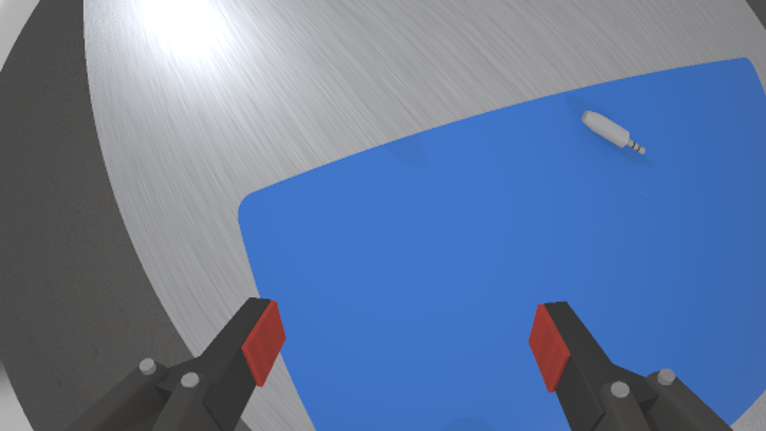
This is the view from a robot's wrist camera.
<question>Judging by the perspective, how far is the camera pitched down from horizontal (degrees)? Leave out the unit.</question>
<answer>82</answer>
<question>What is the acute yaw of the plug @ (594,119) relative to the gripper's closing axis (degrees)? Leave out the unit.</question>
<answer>24</answer>
